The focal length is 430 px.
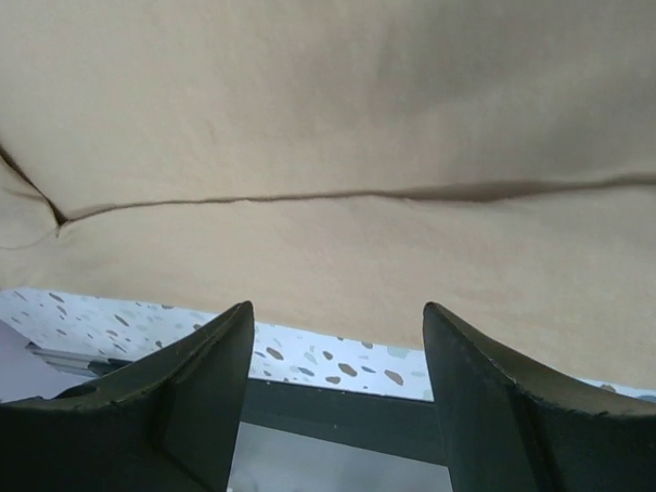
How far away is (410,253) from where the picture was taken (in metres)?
0.217

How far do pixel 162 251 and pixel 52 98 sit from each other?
12.1 centimetres

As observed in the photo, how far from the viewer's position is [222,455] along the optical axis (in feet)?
0.352

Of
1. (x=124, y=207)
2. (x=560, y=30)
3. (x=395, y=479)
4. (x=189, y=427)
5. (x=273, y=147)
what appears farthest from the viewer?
(x=395, y=479)

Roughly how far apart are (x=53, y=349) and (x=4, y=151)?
0.524m

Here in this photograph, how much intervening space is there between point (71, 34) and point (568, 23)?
0.209 meters

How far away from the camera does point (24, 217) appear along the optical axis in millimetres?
367

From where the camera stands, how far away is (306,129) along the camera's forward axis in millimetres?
188

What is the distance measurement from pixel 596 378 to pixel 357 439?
262 millimetres

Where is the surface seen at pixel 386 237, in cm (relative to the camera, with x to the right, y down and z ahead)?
(3.0, -0.4, 21.6)

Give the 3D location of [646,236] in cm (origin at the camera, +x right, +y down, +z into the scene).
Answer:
(12.4, -0.4, 16.0)

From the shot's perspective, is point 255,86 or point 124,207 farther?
point 124,207

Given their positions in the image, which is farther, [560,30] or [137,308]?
[137,308]

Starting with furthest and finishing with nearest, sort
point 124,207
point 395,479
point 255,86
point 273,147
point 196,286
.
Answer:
point 395,479
point 196,286
point 124,207
point 273,147
point 255,86

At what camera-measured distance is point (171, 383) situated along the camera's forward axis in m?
0.078

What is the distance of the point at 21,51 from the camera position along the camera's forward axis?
0.225m

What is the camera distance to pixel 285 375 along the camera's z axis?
40.2 cm

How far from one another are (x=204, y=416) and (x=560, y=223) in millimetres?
152

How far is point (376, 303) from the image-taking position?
10.28 inches

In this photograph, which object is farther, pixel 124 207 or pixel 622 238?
pixel 124 207

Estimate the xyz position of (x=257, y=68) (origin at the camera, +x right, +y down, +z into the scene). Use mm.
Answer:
(-29, -72, 176)

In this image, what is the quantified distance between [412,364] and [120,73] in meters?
0.246

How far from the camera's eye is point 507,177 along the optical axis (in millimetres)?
166
